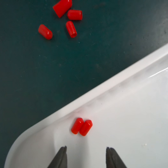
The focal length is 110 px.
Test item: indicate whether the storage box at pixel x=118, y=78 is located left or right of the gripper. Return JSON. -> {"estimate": "right"}
